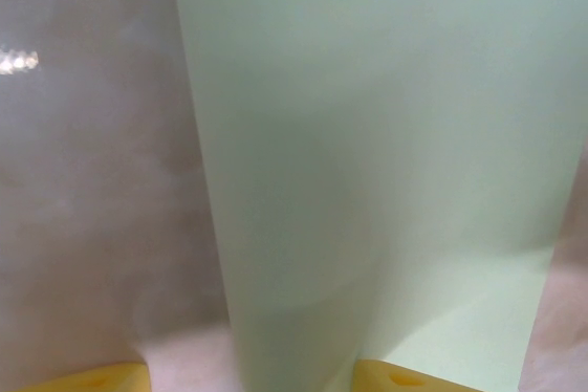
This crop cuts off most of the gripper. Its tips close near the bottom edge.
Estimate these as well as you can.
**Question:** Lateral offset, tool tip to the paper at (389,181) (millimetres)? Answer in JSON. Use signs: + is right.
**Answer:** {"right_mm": 28}

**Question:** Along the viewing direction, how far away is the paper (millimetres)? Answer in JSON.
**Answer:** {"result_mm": 84}

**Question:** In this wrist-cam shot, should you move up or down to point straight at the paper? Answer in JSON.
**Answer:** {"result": "up"}

